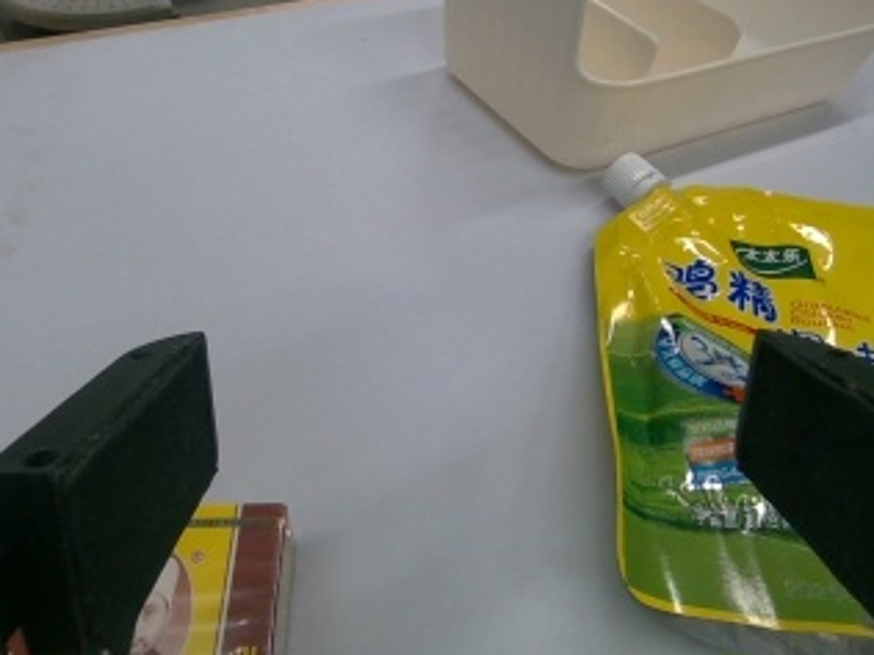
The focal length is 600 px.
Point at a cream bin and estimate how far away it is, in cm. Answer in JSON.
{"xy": [543, 117], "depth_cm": 27.6}
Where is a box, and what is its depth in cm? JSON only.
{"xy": [230, 595], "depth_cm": 13.0}
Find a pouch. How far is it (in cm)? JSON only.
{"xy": [695, 407], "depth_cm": 16.6}
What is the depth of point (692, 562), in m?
0.139
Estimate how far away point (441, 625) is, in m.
0.149
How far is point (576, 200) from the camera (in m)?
0.272
